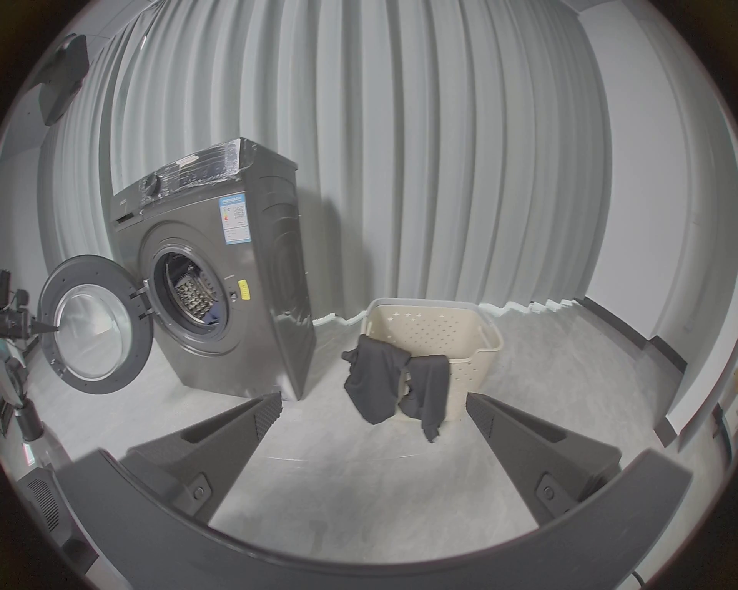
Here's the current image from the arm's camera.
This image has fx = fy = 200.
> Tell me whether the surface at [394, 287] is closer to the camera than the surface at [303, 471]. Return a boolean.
False
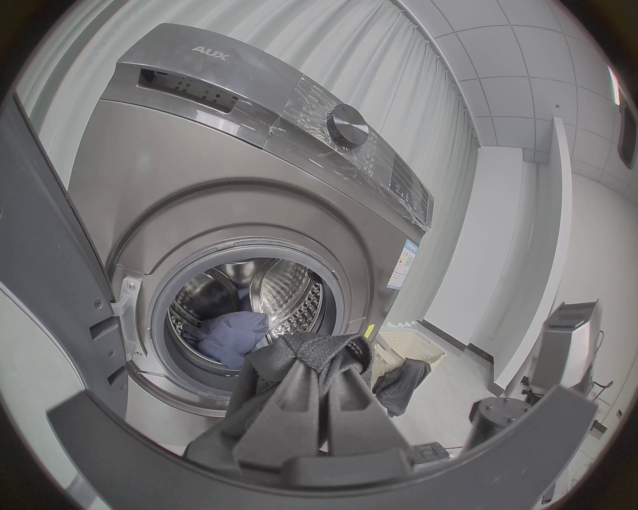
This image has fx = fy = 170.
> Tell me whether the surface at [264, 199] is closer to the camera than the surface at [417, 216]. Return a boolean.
True
